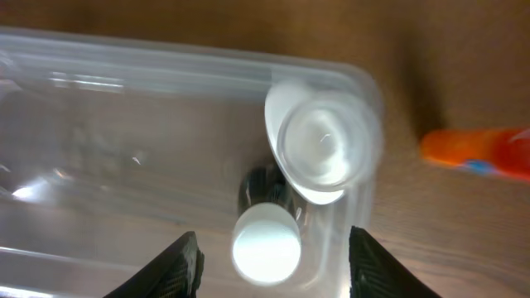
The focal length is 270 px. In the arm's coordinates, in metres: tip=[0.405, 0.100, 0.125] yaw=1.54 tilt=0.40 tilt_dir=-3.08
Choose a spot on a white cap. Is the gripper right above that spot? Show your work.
White cap: pixel (266, 240)
Where the gripper would land: (264, 226)
Offset right in the picture ≈ 0.000 m
Offset up in the picture ≈ -0.006 m
Picture right, in the arm's axes = (cos(yaw), sin(yaw)) = (cos(1.54), sin(1.54)) = (0.031, 1.000)
Picture up, in the arm's axes = (-sin(yaw), cos(yaw)) = (-1.000, 0.031)
Move = offset right × picture right + offset up × picture up = 0.000 × (0.031, 1.000) + (-0.006) × (-1.000, 0.031) = (0.006, 0.000) m
Goal = tip + move = (0.405, 0.100) + (0.006, 0.000) = (0.411, 0.100) m
Distance to move = √(0.006² + 0.000²) = 0.006 m
Lined up (within 0.02 m)? 0.006 < 0.02, so yes
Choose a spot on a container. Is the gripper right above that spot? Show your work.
Container: pixel (133, 135)
Where the gripper would land: (264, 226)
Offset right in the picture ≈ -0.118 m
Offset up in the picture ≈ 0.040 m
Picture right, in the arm's axes = (cos(yaw), sin(yaw)) = (cos(1.54), sin(1.54)) = (0.031, 1.000)
Picture up, in the arm's axes = (-sin(yaw), cos(yaw)) = (-1.000, 0.031)
Move = offset right × picture right + offset up × picture up = -0.118 × (0.031, 1.000) + 0.040 × (-1.000, 0.031) = (-0.044, -0.117) m
Goal = tip + move = (0.405, 0.100) + (-0.044, -0.117) = (0.361, -0.017) m
Distance to move = √((-0.044)² + (-0.117)²) = 0.125 m
Lined up (within 0.02 m)? 0.125 ≥ 0.02, so no
